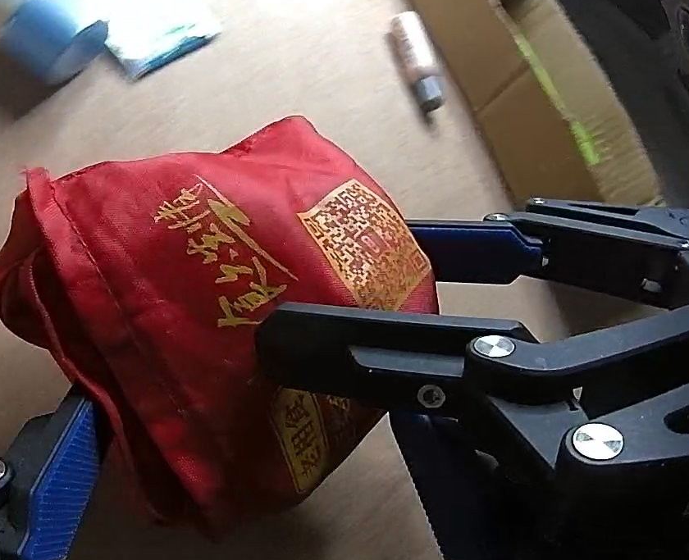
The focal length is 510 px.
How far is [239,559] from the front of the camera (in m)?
0.153

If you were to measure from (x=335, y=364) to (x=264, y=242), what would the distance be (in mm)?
34

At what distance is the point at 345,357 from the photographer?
97mm

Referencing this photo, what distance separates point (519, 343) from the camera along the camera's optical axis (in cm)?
8.4

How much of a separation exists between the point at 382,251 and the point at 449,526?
0.075 meters

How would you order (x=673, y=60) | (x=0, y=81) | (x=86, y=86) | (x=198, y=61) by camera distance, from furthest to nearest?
(x=673, y=60)
(x=198, y=61)
(x=86, y=86)
(x=0, y=81)

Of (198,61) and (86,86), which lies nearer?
(86,86)

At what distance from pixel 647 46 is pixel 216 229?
163.0cm

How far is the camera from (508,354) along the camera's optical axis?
8.2 cm

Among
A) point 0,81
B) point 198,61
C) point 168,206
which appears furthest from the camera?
point 198,61

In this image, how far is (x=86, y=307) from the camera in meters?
0.094

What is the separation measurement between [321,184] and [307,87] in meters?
0.141

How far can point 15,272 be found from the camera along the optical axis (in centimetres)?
9.6

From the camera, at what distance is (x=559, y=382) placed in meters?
0.078

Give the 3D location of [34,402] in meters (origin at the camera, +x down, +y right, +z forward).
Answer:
(0.040, -0.094, 0.132)

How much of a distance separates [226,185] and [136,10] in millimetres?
148

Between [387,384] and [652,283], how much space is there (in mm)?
94

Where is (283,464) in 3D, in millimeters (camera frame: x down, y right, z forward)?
(43, -13, 110)

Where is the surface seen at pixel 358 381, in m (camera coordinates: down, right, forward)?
(0.019, 0.003, 0.095)

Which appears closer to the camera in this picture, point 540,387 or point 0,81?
point 540,387

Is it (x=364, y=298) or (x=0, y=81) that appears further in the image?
(x=0, y=81)

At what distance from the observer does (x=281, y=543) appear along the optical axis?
164 millimetres

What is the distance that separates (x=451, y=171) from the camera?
11.73 inches
